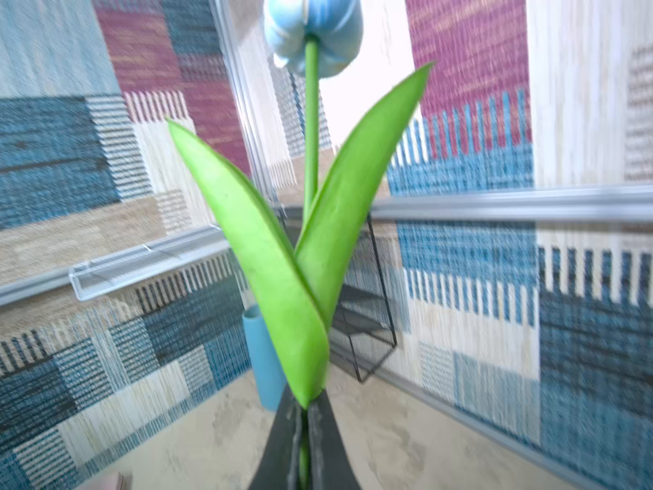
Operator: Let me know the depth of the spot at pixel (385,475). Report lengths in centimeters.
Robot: approx. 46.0 centimeters
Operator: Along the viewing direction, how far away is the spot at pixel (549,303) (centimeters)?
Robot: approx. 41.1 centimeters
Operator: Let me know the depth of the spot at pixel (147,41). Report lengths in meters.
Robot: approx. 0.604 meters
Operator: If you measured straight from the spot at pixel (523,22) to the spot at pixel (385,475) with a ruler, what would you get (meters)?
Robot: approx. 0.608 meters
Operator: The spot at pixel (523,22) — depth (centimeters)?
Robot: approx. 32.2 centimeters
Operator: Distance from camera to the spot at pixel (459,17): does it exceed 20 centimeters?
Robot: yes
